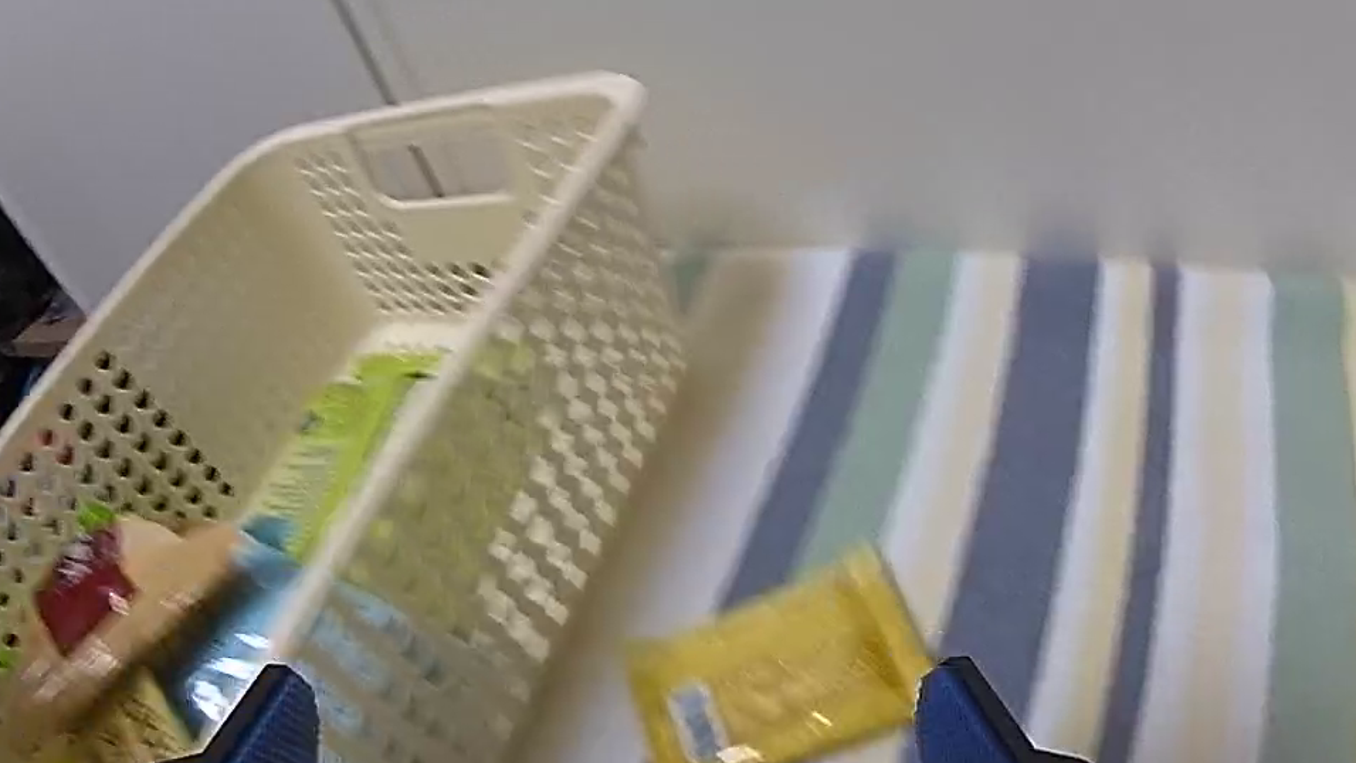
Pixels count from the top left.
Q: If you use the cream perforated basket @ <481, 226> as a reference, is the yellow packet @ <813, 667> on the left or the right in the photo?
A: right
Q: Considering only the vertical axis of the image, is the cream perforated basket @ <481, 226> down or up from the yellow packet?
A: up
